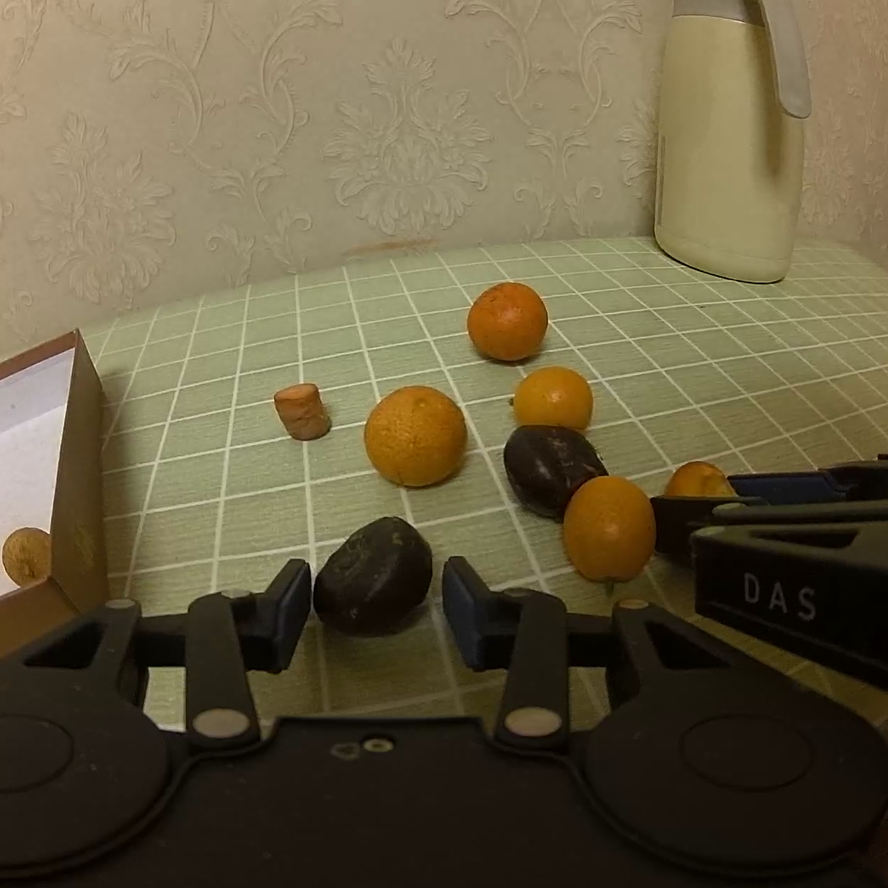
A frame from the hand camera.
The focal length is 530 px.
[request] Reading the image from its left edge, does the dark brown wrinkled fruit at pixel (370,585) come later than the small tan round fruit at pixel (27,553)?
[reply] Yes
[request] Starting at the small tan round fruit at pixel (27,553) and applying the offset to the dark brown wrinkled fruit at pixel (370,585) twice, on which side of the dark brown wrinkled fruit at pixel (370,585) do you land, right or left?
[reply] Right
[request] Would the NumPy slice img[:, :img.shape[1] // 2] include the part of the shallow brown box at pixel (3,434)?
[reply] Yes
